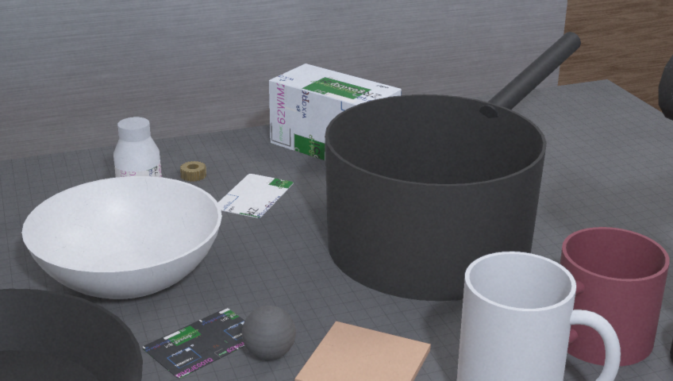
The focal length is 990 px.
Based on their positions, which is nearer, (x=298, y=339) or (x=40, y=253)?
(x=298, y=339)

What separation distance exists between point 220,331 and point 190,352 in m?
0.035

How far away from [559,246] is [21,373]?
19.73 inches

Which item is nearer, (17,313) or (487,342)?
(487,342)

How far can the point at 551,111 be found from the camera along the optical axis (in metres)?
1.244

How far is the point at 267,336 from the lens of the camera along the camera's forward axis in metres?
0.764

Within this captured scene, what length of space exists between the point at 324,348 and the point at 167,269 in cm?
14.6

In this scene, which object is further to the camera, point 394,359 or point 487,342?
point 394,359

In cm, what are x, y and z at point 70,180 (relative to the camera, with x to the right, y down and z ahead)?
(-28.7, -1.1, 106.6)

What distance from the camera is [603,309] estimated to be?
762mm

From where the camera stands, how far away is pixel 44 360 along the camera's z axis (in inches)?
30.68

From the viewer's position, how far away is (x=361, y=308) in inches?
33.62

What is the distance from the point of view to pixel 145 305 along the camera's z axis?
85.6 cm

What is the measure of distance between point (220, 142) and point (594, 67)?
153.9cm

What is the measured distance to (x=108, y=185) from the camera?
3.096 ft

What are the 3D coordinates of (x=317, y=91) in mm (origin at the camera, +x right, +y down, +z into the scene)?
(-21, -109, 1086)

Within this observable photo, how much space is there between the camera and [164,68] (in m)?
1.271

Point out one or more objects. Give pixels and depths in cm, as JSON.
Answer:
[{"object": "bowl", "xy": [123, 235], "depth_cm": 94.1}, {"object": "card", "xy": [198, 343], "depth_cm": 80.6}, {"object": "gear", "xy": [193, 171], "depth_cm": 106.0}]
